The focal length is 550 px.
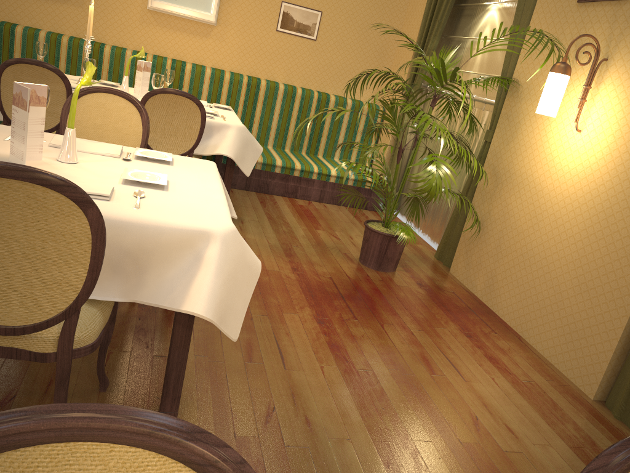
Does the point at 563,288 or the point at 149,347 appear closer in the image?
the point at 149,347

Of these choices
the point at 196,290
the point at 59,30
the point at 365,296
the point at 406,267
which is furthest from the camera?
the point at 59,30

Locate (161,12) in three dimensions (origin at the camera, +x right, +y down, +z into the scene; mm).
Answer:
(-1498, -2189, 5325)

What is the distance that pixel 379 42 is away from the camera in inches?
233

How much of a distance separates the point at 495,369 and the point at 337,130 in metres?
3.64

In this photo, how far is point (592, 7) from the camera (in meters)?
3.23

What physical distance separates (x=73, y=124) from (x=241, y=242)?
816mm

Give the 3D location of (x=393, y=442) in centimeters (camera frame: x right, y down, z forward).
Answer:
(31, 81, 214)

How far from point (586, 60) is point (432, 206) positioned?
210 cm

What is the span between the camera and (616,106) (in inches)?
116

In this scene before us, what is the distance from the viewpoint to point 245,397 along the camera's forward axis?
220 cm

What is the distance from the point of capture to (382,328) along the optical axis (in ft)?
10.1

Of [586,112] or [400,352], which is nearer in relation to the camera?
[400,352]

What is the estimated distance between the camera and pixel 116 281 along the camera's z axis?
169cm

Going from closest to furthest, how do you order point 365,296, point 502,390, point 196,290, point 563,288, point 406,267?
point 196,290 → point 502,390 → point 563,288 → point 365,296 → point 406,267

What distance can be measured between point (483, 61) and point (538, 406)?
3133 mm

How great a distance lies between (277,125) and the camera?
5799 millimetres

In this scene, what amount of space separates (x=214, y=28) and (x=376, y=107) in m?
1.88

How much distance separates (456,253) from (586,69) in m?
1.62

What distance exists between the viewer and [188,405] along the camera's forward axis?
207 cm

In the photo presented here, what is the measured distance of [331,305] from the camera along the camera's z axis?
3.23 m

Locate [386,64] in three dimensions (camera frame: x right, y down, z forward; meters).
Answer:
(0.79, -1.89, 6.02)

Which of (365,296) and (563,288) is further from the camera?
(365,296)
